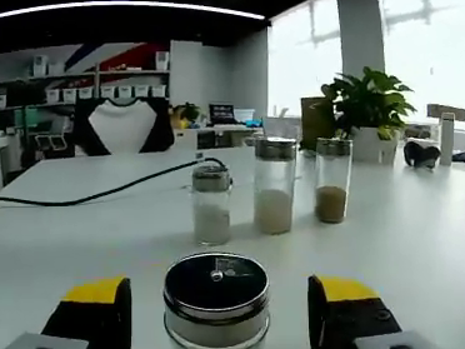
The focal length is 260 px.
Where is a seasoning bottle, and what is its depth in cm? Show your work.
Location: (276, 153)
Edges: (273, 233), (276, 138)
Apparent size = √((276 − 273)² + (233 − 138)²) = 95 px
True size ≈ 12.3 cm
Depth = focal length × true size / apparent size = 260 × 12.3 / 95 = 33.7 cm
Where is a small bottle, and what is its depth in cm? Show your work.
Location: (209, 178)
Edges: (193, 204), (228, 204)
Apparent size = 228 − 193 = 35 px
True size ≈ 4.1 cm
Depth = focal length × true size / apparent size = 260 × 4.1 / 35 = 30.5 cm
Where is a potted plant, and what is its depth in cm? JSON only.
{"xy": [370, 106], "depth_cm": 83.6}
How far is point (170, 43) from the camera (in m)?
4.772
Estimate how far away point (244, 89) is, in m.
4.944
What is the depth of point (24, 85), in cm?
264.3
